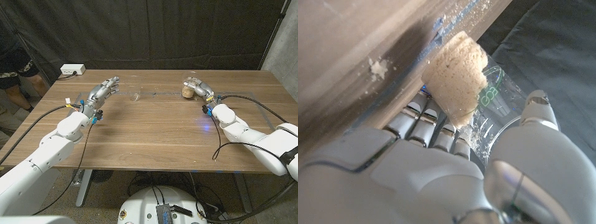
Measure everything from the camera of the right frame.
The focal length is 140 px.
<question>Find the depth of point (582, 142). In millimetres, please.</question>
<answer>547</answer>
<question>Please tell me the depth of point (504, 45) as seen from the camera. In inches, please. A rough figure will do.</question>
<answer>21</answer>
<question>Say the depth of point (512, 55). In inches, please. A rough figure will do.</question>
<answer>21</answer>
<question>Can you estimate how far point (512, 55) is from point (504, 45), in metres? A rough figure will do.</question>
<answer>0.05</answer>
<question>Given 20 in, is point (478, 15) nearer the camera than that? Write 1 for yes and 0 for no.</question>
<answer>1</answer>
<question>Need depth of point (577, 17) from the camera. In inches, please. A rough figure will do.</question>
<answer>24</answer>
